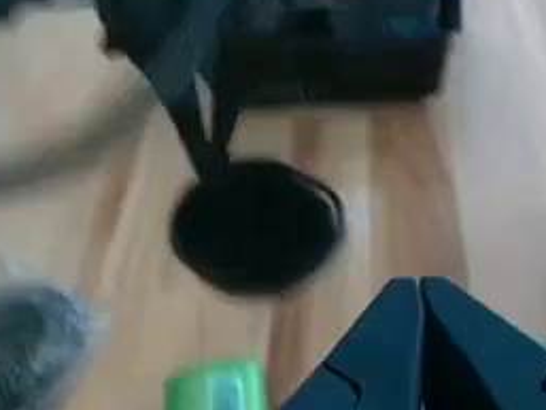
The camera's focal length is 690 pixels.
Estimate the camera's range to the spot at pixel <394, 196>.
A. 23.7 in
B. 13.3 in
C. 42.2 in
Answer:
B
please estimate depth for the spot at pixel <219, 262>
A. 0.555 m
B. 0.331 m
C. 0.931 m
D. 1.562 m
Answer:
B
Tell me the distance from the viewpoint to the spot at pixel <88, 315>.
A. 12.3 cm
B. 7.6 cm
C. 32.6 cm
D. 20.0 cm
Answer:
C
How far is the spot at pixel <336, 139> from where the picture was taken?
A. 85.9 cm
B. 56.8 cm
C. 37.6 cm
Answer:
C
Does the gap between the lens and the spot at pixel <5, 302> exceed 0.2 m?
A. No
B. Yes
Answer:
B
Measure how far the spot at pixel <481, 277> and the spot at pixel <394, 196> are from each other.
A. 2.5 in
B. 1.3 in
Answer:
A
